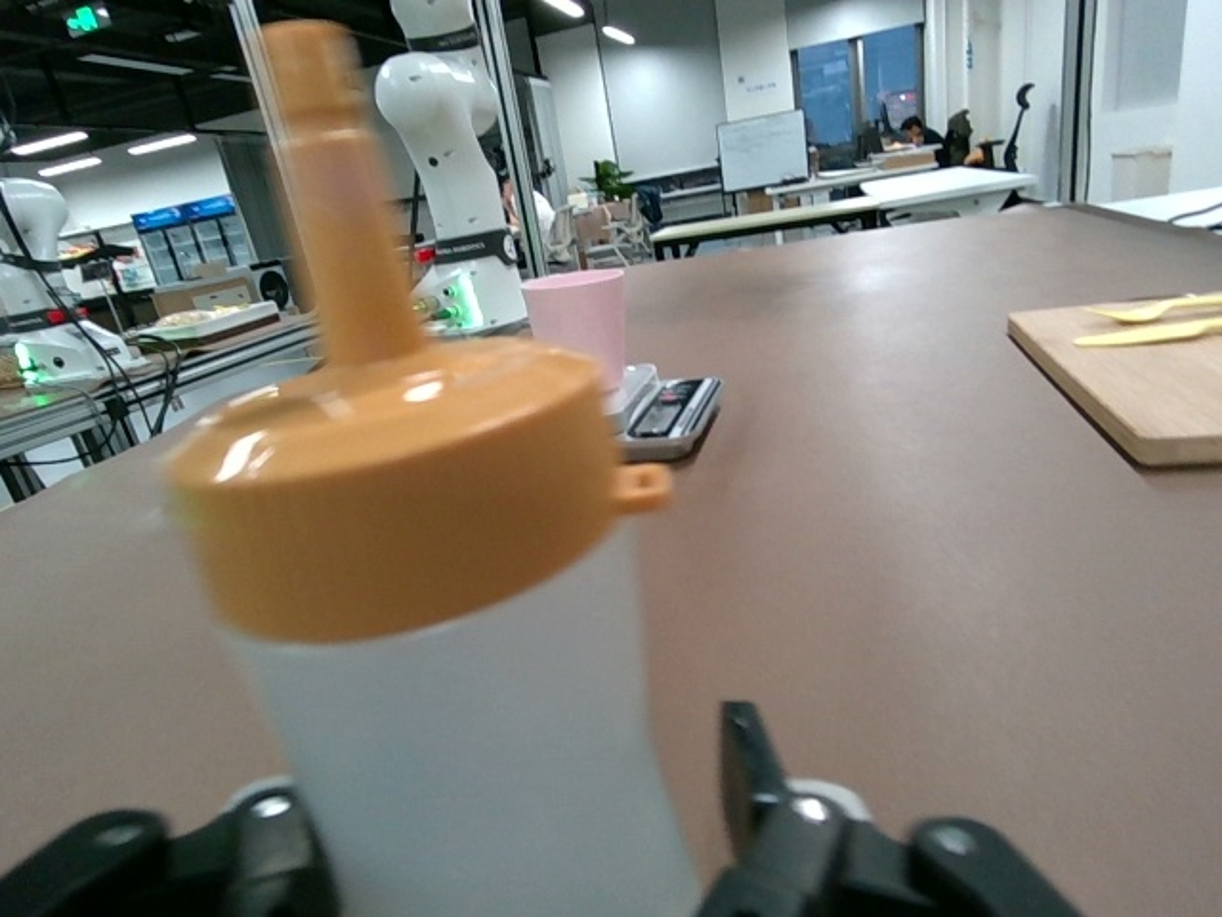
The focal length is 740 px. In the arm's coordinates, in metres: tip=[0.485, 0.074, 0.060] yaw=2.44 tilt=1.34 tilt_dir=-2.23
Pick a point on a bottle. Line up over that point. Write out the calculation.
Bottle: at (409, 530)
Spot straight below the gripper: below the picture
Offset right in the picture ≈ 0.005 m
Offset up in the picture ≈ -0.068 m (as if seen from straight overhead; perspective puts the point's pixel above the landing spot)
Picture right, in the arm's axes = (cos(yaw), sin(yaw)) = (cos(2.44), sin(2.44)) = (-0.764, 0.645)
Picture up, in the arm's axes = (-sin(yaw), cos(yaw)) = (-0.645, -0.764)
Move = offset right × picture right + offset up × picture up = 0.005 × (-0.764, 0.645) + (-0.068) × (-0.645, -0.764) = (0.040, 0.055) m
New position = tip + move = (0.485, 0.074) + (0.040, 0.055) = (0.525, 0.129) m
Distance to move = √(0.040² + 0.055²) = 0.068 m
Already lined up (within 0.02 m)? 0.068 ≥ 0.02, so no
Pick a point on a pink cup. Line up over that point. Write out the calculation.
Pink cup: at (575, 310)
Spot straight below the gripper: below the picture
Offset right in the picture ≈ -0.006 m
Offset up in the picture ≈ 0.379 m
Picture right, in the arm's axes = (cos(yaw), sin(yaw)) = (cos(2.44), sin(2.44)) = (-0.764, 0.645)
Picture up, in the arm's axes = (-sin(yaw), cos(yaw)) = (-0.645, -0.764)
Move = offset right × picture right + offset up × picture up = -0.006 × (-0.764, 0.645) + 0.379 × (-0.645, -0.764) = (-0.240, -0.293) m
New position = tip + move = (0.485, 0.074) + (-0.240, -0.293) = (0.245, -0.219) m
Distance to move = √((-0.240)² + (-0.293)²) = 0.379 m
Already lined up (within 0.02 m)? 0.379 ≥ 0.02, so no
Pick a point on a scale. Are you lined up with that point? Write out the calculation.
Scale: at (659, 415)
Spot straight below the gripper: below the picture
Offset right in the picture ≈ 0.039 m
Offset up in the picture ≈ 0.374 m
Picture right, in the arm's axes = (cos(yaw), sin(yaw)) = (cos(2.44), sin(2.44)) = (-0.764, 0.645)
Picture up, in the arm's axes = (-sin(yaw), cos(yaw)) = (-0.645, -0.764)
Move = offset right × picture right + offset up × picture up = 0.039 × (-0.764, 0.645) + 0.374 × (-0.645, -0.764) = (-0.271, -0.261) m
New position = tip + move = (0.485, 0.074) + (-0.271, -0.261) = (0.214, -0.187) m
Distance to move = √((-0.271)² + (-0.261)²) = 0.376 m
Lined up (within 0.02 m)? 0.376 ≥ 0.02, so no
